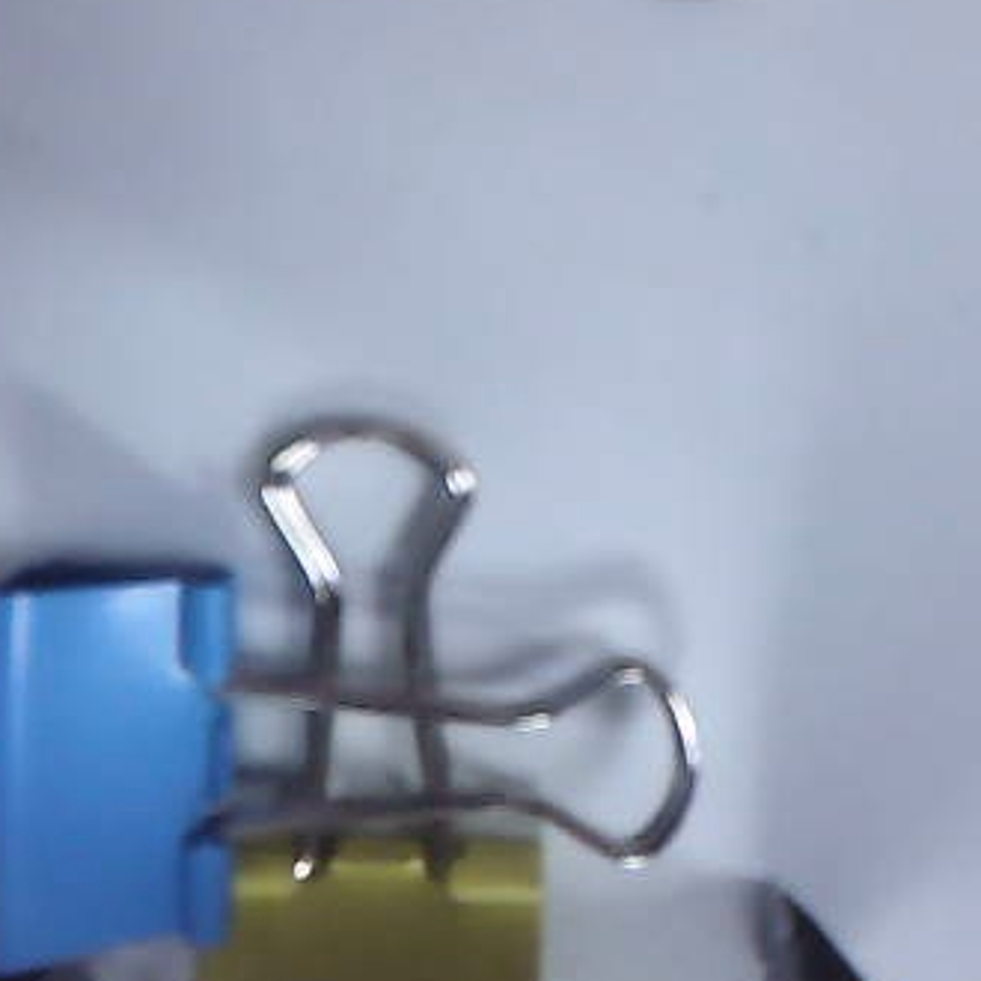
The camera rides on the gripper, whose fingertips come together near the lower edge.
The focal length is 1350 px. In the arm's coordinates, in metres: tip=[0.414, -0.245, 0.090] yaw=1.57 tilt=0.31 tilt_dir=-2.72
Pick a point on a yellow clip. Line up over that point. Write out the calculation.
Yellow clip: at (364, 970)
Where the gripper would land: (424, 946)
Error right in the image ≈ -0.004 m
Error up in the image ≈ -0.002 m
Image right, in the arm's axes = (cos(yaw), sin(yaw)) = (cos(1.57), sin(1.57)) = (0.001, 1.000)
Image up, in the arm's axes = (-sin(yaw), cos(yaw)) = (-1.000, 0.001)
Move = error right * image right + error up * image up = -0.004 * (0.001, 1.000) + (-0.002) * (-1.000, 0.001) = (0.002, -0.004) m
New position = tip + move = (0.414, -0.245) + (0.002, -0.004) = (0.416, -0.249) m
Length of the move = sqrt(0.002^2 + (-0.004)^2) = 0.004 m
Lined up before moving (within 0.02 m)? 0.004 < 0.02, so yes
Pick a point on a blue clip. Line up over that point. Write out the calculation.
Blue clip: at (114, 765)
Where the gripper would land: (424, 946)
Error right in the image ≈ -0.020 m
Error up in the image ≈ 0.014 m
Image right, in the arm's axes = (cos(yaw), sin(yaw)) = (cos(1.57), sin(1.57)) = (0.001, 1.000)
Image up, in the arm's axes = (-sin(yaw), cos(yaw)) = (-1.000, 0.001)
Move = error right * image right + error up * image up = -0.020 * (0.001, 1.000) + 0.014 * (-1.000, 0.001) = (-0.014, -0.020) m
New position = tip + move = (0.414, -0.245) + (-0.014, -0.020) = (0.400, -0.265) m
Length of the move = sqrt((-0.014)^2 + (-0.020)^2) = 0.024 m
Lined up before moving (within 0.02 m)? 0.024 >= 0.02, so no
